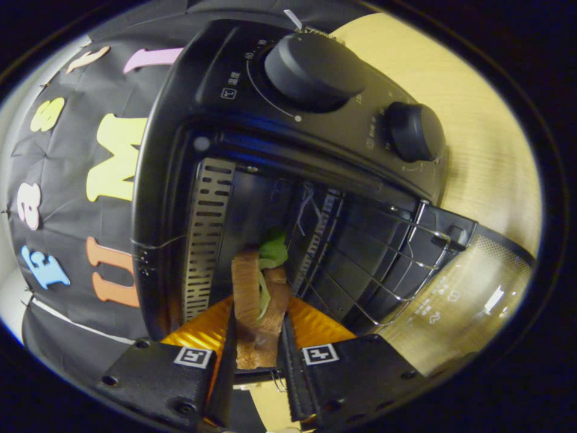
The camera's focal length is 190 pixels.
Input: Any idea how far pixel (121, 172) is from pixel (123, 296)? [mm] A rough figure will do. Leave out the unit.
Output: 502
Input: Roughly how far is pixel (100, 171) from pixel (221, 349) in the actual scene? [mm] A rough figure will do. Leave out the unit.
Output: 699
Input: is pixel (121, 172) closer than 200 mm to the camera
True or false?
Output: false
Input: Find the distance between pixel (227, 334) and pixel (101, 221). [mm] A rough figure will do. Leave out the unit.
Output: 657
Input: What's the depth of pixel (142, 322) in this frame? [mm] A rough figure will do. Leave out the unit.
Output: 462
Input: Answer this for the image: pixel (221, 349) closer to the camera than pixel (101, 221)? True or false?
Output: true
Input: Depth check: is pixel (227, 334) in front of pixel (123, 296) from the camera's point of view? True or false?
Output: true
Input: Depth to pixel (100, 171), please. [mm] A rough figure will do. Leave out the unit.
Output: 380
